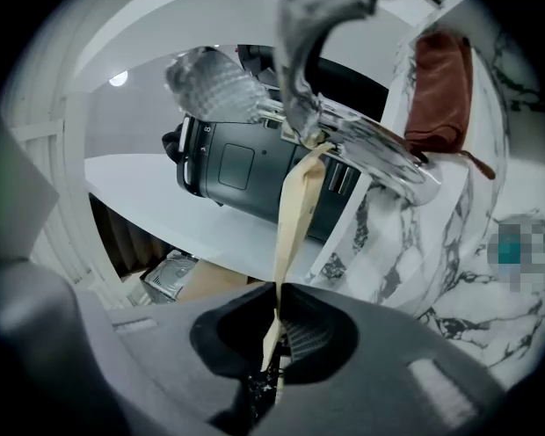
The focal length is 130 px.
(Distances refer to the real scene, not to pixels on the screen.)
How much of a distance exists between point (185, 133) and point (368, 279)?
25.09 inches

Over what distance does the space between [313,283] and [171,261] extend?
5.601ft

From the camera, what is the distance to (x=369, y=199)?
0.136 meters

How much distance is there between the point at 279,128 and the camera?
0.411 metres

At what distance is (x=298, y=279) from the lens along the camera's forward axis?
21.59 inches

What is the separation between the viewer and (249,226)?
789mm

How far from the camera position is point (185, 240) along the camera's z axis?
1.829 feet

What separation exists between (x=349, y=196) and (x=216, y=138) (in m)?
0.549

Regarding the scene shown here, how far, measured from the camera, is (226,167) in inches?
19.09

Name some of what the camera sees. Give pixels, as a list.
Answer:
- faucet (360,136)
- brown towel (439,83)

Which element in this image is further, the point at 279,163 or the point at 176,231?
the point at 176,231

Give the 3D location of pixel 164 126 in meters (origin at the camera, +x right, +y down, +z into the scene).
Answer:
(-2.421, -2.049, 2.159)

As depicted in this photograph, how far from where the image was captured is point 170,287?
105.4cm

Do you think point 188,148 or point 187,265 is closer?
point 188,148

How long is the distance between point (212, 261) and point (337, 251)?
57.5cm

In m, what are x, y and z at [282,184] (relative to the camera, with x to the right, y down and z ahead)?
(0.037, -0.124, 0.479)

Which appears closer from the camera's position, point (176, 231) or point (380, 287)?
point (380, 287)

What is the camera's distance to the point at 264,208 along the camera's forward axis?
54.8 centimetres
